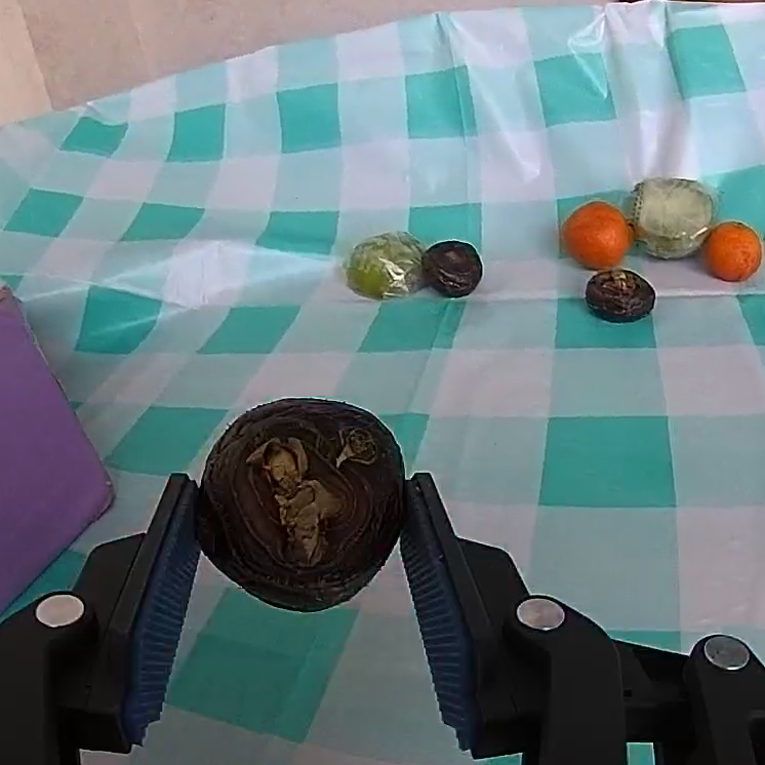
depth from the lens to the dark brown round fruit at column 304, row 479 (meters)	0.109
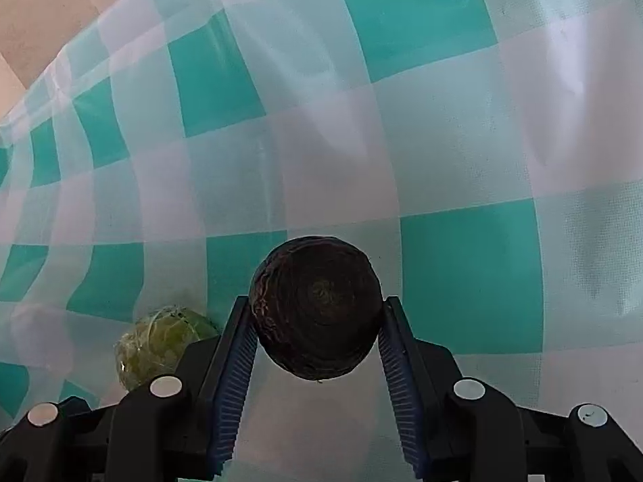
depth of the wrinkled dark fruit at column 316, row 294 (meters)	0.110
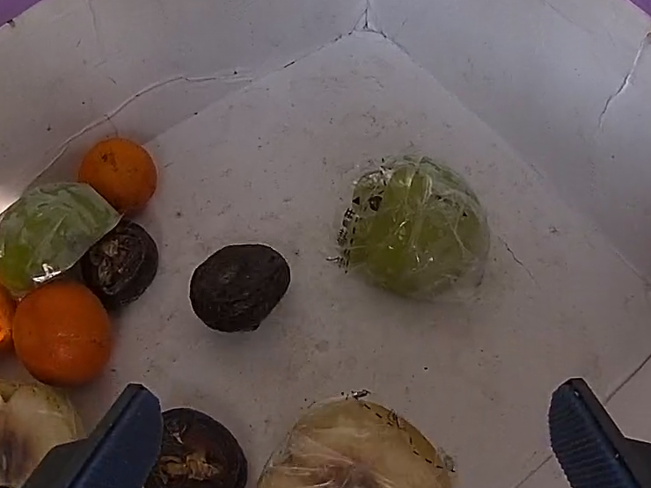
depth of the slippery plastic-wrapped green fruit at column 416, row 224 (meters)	0.207
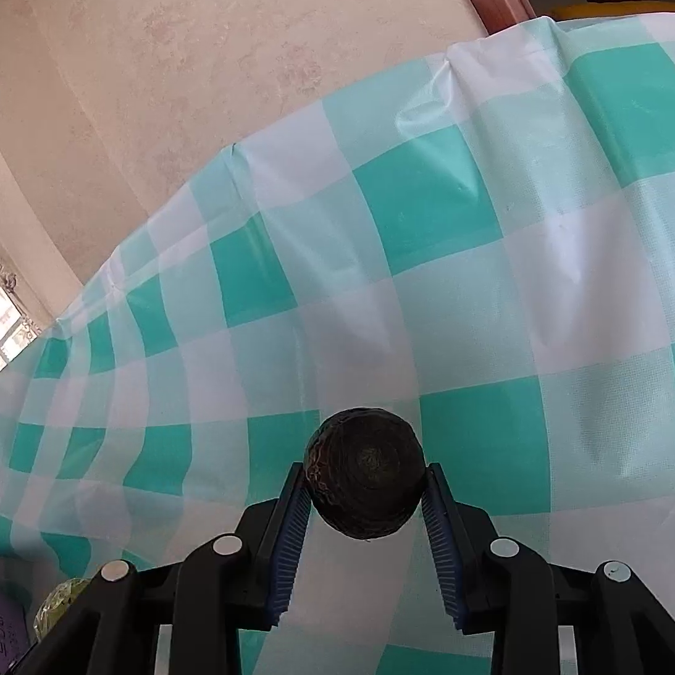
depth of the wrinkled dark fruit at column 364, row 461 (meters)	0.110
